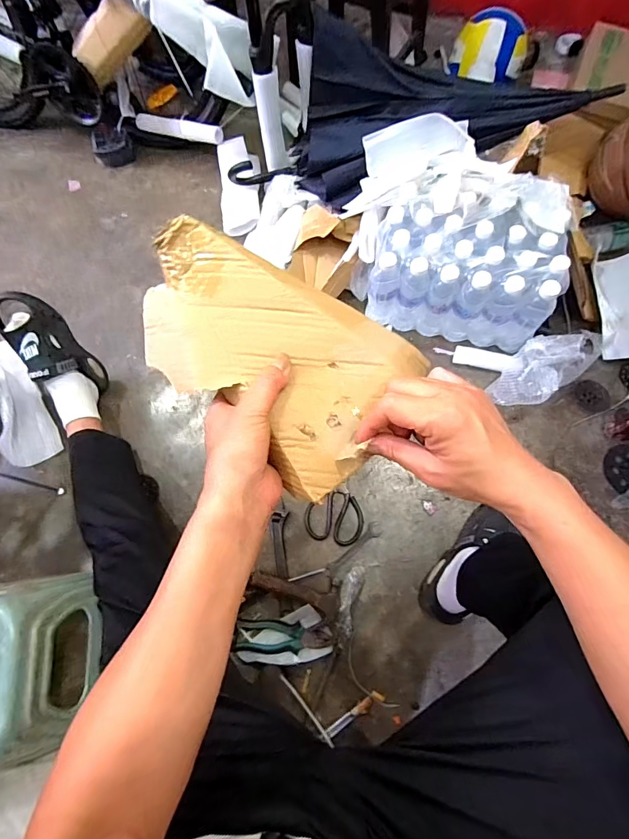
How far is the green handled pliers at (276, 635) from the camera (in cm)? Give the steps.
Opposite edges: (234, 639), (329, 639)
True size parallel to the image plane ~ 18.1 cm
Size in pixels = 329 - 234 = 95 px
Focal length ~ 400 px
Depth = focal length * true size / size in pixels = 400 * 18.1 / 95 = 76.2 cm
